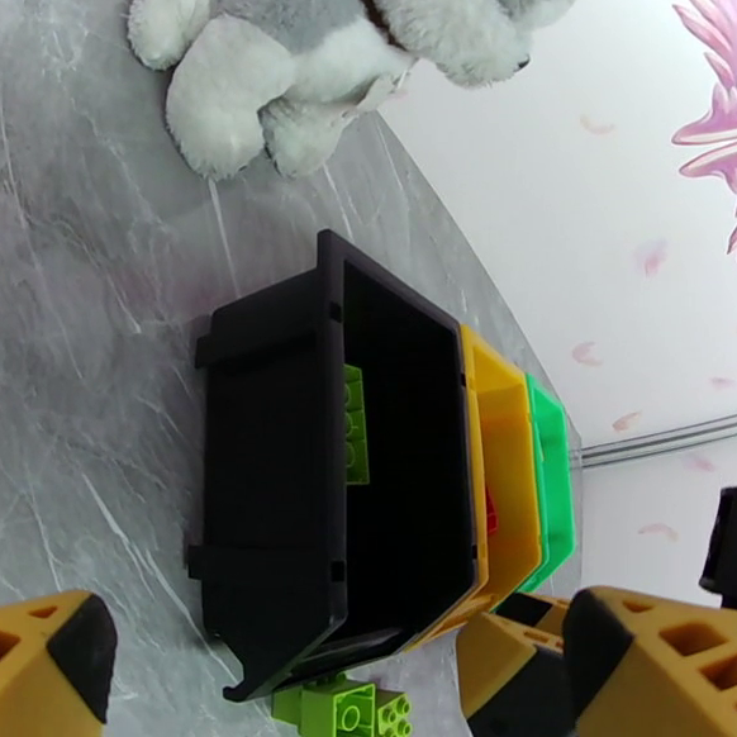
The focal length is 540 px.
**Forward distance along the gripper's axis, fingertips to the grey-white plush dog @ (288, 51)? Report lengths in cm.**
19.0 cm

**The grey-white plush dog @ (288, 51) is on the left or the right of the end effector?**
Left

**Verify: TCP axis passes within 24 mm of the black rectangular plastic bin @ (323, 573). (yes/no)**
No

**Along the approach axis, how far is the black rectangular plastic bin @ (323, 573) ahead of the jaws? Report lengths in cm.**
5.3 cm

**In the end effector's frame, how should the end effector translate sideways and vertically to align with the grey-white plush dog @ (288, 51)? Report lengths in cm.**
Left 2.5 cm; up 11.3 cm

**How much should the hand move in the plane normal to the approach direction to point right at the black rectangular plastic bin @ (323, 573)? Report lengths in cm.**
Left 0.8 cm; down 4.8 cm

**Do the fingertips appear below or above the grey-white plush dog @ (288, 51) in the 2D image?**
Below

